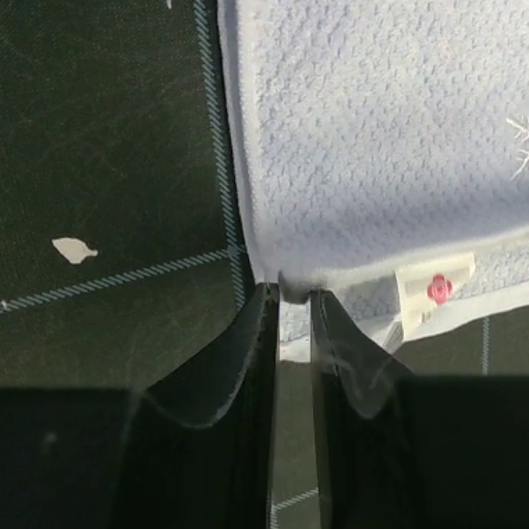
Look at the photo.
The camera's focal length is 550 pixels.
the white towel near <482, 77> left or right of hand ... right
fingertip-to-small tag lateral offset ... 5 centimetres to the right
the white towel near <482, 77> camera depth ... 19 centimetres
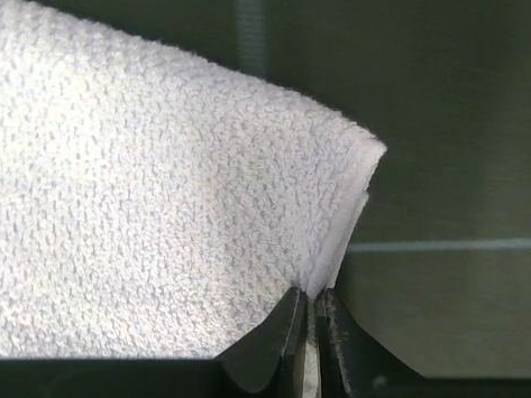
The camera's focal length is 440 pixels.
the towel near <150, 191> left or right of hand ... left
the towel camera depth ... 14 centimetres
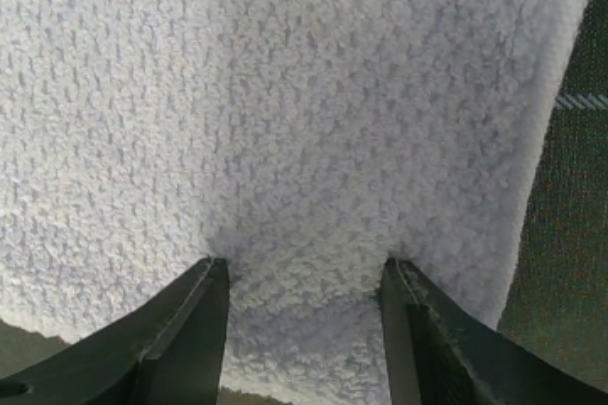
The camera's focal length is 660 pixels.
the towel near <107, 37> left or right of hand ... left
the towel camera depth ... 14 centimetres
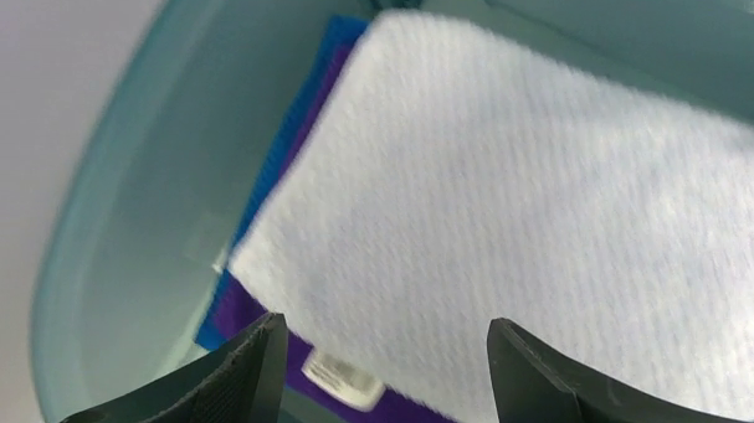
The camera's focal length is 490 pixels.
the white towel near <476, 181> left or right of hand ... right
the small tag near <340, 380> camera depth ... 19 centimetres
